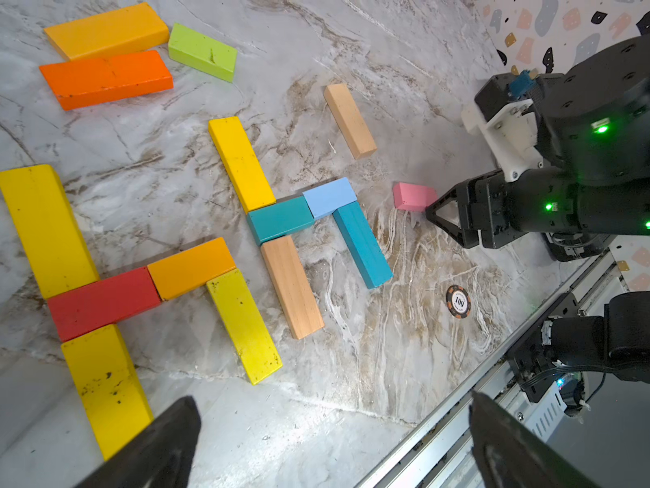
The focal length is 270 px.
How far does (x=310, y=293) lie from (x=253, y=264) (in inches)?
2.34

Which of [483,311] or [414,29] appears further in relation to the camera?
[414,29]

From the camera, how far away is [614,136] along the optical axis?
0.514 ft

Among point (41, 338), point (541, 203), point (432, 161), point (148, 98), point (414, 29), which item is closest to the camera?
point (41, 338)

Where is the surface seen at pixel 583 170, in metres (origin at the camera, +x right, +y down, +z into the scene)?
(0.173, -0.046, 0.180)

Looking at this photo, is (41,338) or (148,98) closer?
(41,338)

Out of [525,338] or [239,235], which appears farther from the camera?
[525,338]

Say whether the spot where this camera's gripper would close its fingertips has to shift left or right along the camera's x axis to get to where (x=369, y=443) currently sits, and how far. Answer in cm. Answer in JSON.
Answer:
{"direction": "right", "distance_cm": 4.1}

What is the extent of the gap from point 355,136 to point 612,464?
578 mm

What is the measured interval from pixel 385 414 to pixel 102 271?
0.914 feet

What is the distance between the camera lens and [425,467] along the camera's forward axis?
27.1 cm

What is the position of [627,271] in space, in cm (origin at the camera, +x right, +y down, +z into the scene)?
(61.5, 5.2, 53.4)

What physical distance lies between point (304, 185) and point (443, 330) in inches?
9.13

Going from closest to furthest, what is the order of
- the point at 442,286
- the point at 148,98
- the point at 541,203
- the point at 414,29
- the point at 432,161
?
the point at 541,203 → the point at 148,98 → the point at 442,286 → the point at 432,161 → the point at 414,29

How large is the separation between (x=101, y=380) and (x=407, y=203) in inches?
12.89

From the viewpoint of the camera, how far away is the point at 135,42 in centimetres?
26.5

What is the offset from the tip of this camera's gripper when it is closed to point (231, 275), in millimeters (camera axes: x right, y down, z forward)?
(-83, -28, 144)

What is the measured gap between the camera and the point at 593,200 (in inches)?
7.96

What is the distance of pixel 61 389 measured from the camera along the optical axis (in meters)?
0.189

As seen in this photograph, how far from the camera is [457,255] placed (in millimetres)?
370

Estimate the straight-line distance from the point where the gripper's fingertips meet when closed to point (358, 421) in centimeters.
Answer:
19.9

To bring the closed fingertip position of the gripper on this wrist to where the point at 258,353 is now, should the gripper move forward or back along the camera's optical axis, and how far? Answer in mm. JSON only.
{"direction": "forward", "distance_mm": 135}

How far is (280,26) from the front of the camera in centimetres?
35.6

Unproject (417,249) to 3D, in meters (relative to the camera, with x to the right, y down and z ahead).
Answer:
(0.119, 0.007, 0.346)

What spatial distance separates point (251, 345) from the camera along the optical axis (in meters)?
0.228

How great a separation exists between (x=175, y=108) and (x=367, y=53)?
11.10 inches

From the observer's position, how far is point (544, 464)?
6.0 cm
